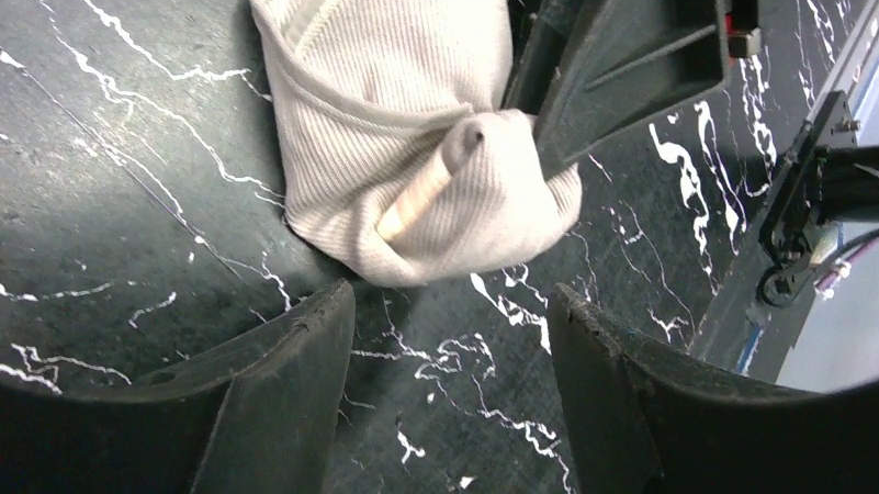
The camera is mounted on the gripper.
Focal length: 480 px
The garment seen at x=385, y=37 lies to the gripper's left.
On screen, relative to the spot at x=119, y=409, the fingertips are higher.
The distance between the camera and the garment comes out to 15 cm.
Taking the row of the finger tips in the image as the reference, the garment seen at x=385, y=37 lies above it.
